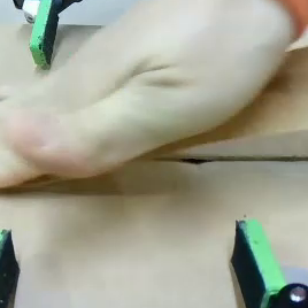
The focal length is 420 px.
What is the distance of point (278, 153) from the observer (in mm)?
219

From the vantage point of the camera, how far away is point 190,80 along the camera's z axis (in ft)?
0.47

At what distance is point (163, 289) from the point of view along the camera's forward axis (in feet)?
0.48

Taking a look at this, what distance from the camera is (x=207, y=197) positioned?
20.0 cm

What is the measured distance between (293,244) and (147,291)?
2.47 inches

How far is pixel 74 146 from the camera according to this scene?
0.15m

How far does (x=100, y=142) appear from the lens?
0.15 m

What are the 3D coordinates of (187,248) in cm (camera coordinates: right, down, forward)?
(1.4, 3.7, 15.8)

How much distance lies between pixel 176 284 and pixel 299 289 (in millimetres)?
56

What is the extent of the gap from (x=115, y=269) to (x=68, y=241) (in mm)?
23

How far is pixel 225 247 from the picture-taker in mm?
159

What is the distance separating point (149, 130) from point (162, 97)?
0.01m

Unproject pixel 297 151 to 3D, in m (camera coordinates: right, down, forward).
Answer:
(0.079, -0.001, 0.221)

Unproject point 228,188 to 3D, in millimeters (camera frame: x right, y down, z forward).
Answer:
(37, 18, 204)

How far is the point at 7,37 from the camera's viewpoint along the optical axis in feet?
0.91

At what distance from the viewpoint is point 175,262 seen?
15.3 cm

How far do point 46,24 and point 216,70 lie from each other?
0.13m

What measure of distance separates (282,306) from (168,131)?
0.08m
